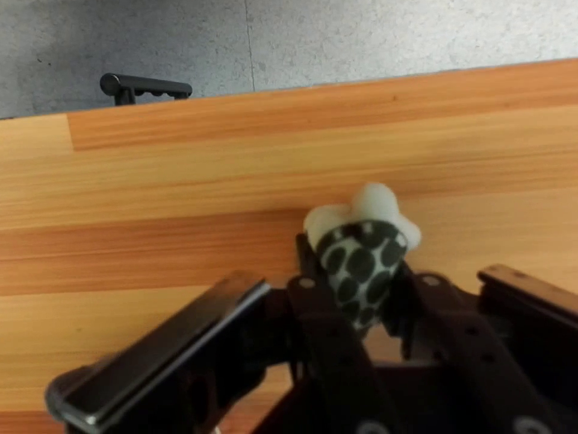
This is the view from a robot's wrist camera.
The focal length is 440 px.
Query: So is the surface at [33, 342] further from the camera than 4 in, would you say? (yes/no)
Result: yes
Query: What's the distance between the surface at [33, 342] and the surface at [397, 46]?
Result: 25.7 in
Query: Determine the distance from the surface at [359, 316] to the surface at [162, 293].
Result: 4.4 in
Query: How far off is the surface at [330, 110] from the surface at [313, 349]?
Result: 4.1 in
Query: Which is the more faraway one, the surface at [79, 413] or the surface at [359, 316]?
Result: the surface at [359, 316]
